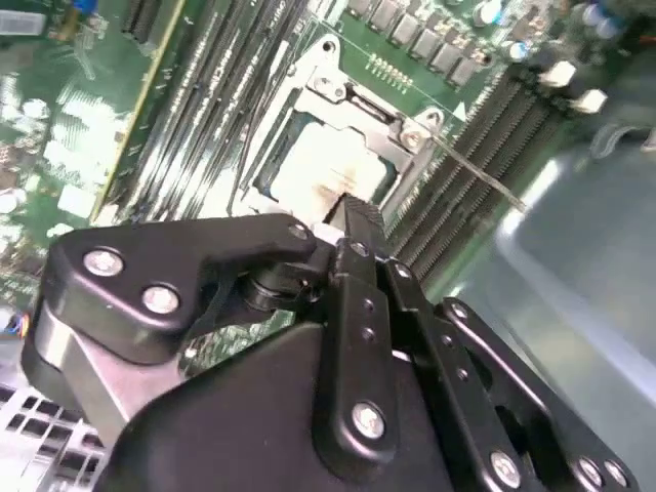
depth of the thin latch lever at (482, 174) (cm) = 20
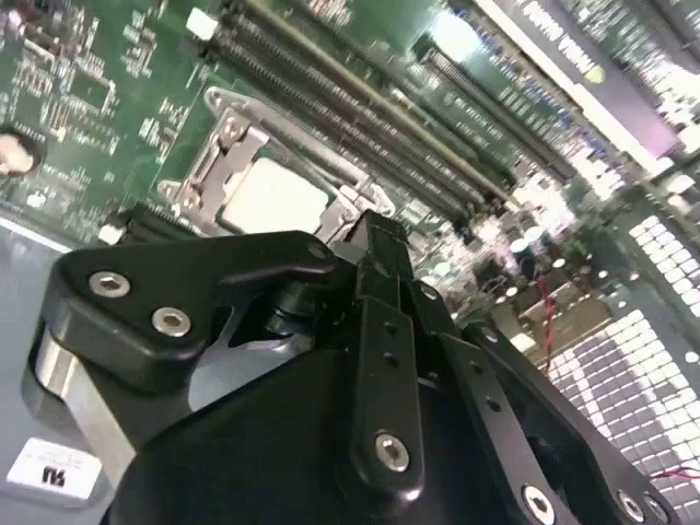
depth of the cpu at (271, 197) (cm) = 21
